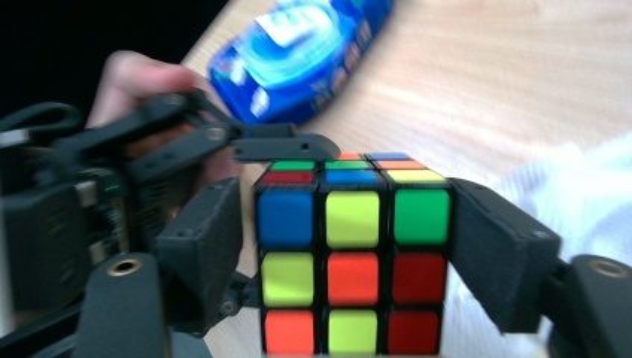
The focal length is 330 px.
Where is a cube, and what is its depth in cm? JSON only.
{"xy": [355, 261], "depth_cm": 8.2}
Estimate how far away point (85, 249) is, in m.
0.136
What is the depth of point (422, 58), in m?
0.265
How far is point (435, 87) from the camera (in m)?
0.247
